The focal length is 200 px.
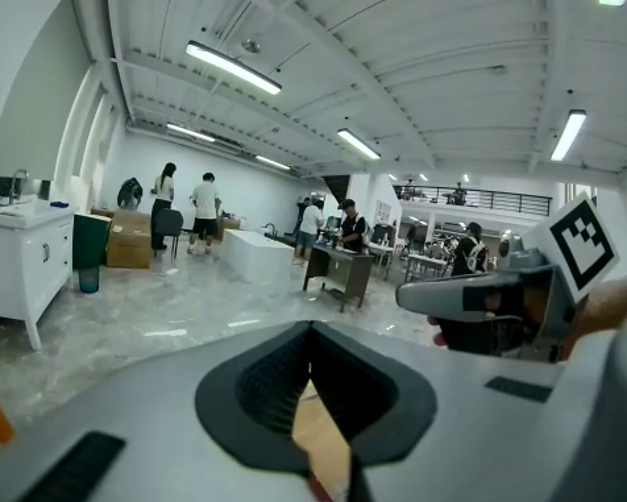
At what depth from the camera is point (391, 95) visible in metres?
2.021

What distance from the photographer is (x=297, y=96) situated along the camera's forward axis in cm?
245.0

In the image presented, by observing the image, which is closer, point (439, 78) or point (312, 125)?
point (439, 78)

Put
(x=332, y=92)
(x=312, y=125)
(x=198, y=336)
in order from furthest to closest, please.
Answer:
(x=312, y=125)
(x=332, y=92)
(x=198, y=336)

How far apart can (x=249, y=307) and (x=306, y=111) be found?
3.125 m

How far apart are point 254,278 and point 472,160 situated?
461.6 centimetres

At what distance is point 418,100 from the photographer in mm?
1987

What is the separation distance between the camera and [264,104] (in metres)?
2.769

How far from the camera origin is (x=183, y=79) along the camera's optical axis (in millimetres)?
1886

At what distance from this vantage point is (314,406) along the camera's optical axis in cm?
60.2

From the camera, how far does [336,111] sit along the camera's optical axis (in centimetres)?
268.8

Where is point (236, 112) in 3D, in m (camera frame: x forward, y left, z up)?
(3.206, 1.535, 2.717)

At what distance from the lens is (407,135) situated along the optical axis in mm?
2666

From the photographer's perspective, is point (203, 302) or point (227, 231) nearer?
point (203, 302)

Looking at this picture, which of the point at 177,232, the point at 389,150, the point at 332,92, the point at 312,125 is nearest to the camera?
the point at 332,92

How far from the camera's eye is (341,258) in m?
2.639

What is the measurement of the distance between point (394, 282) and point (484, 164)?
3210 mm

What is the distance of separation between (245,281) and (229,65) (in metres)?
2.761

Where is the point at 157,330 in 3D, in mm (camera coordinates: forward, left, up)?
(1292, 1215, -659)

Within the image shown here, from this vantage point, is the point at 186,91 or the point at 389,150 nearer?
the point at 186,91

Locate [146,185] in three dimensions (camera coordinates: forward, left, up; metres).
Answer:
(3.817, 4.104, 1.517)

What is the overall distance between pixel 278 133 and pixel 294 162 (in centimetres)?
101.9

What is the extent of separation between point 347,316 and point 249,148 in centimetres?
457.5
